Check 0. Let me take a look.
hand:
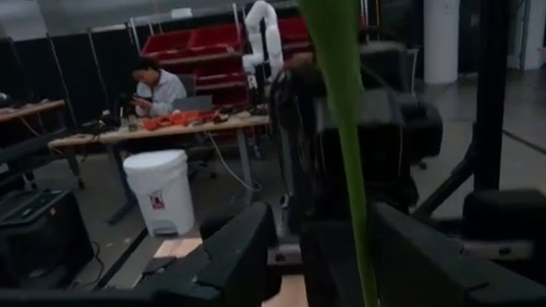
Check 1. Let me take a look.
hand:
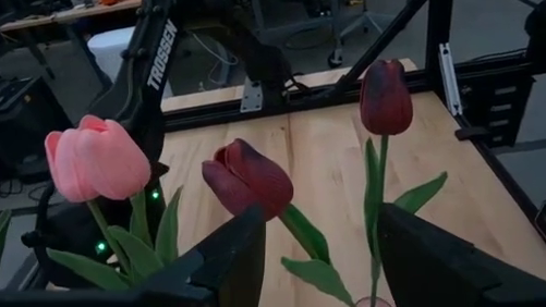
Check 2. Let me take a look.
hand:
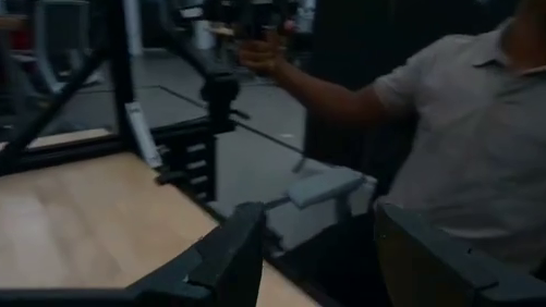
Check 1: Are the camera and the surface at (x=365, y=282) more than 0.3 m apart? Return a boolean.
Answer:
true
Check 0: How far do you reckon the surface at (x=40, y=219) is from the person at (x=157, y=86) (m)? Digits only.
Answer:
1.55
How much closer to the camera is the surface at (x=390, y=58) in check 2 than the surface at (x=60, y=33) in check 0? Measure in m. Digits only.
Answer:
2.70
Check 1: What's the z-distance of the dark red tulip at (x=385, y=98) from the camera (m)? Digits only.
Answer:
0.21
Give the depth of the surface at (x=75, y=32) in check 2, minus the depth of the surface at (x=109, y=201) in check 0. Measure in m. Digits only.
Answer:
-0.64
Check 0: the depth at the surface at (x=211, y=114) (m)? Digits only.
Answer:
3.06
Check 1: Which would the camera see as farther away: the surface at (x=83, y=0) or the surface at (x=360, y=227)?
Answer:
surface at (x=83, y=0)
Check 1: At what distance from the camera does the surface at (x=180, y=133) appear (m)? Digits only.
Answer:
0.85
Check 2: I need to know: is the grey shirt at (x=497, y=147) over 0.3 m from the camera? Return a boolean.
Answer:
true
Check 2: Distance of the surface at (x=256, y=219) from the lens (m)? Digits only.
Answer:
0.09
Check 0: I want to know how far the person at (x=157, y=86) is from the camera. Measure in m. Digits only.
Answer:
3.29
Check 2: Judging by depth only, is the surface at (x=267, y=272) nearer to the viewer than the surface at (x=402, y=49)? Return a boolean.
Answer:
true
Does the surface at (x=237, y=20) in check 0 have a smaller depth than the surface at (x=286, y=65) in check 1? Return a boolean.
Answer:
false
